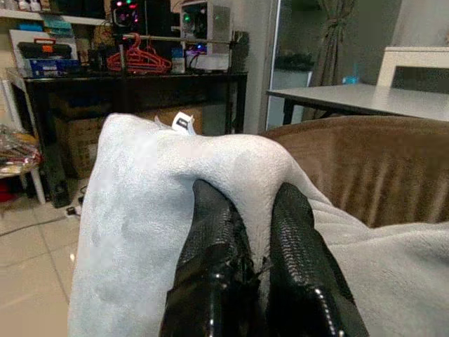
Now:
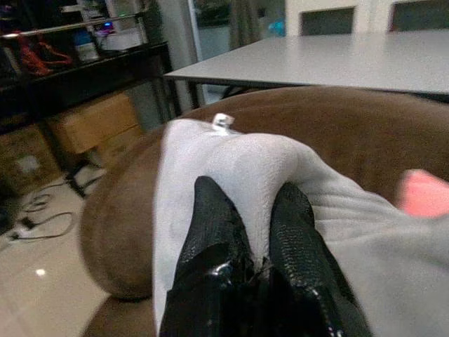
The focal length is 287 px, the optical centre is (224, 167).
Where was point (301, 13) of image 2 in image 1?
[396, 67]
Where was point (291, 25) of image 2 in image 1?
[382, 76]
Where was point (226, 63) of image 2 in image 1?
[325, 93]
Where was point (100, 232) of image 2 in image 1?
hidden
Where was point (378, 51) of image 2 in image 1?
out of view
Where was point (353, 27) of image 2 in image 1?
out of view
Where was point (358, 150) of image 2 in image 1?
out of view
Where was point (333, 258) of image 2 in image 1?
on the gripper
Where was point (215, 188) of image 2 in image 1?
on the gripper
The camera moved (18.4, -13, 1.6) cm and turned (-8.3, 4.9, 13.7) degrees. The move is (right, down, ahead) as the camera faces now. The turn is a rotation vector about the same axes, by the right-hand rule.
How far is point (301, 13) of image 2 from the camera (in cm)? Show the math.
In image 1: (396, 67)
Lens distortion: small
With the camera's turn undone = (396, 67) rotated by (8.3, -4.9, -13.7) degrees = (342, -14)
Disparity in x = 342 − 301 = 41 px
Pixels from centre = 342 − 224 = 118 px
Depth = (focal length × move right − pixels from centre × move ahead) ÷ disparity = (287 × 18.4 − 118 × 1.6) ÷ 41 = (5280.8 − 188.8) ÷ 41 = 5092 ÷ 41 = 124.2 cm
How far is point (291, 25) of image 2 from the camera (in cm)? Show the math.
In image 1: (382, 76)
Lens distortion: small
With the camera's turn undone = (382, 76) rotated by (8.3, -4.9, -13.7) degrees = (330, -1)
Disparity in x = 330 − 291 = 39 px
Pixels from centre = 330 − 224 = 106 px
Depth = (focal length × move right − pixels from centre × move ahead) ÷ disparity = (287 × 18.4 − 106 × 1.6) ÷ 39 = (5280.8 − 169.6) ÷ 39 = 5111.2 ÷ 39 = 131.1 cm
